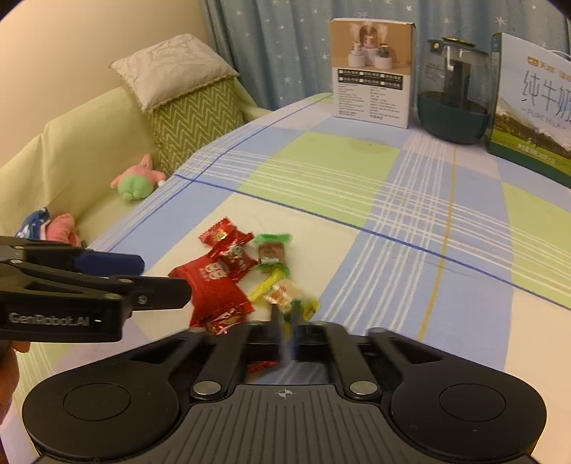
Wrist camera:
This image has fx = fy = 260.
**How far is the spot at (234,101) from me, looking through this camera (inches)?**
The spot at (234,101) sits about 41 in away.

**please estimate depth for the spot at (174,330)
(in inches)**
That's 7 in.

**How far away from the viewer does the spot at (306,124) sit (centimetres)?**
The spot at (306,124) sits about 42 cm away.

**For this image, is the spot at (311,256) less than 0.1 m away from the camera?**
Nope

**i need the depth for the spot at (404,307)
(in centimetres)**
About 17 cm from the camera.

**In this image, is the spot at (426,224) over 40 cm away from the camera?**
Nope

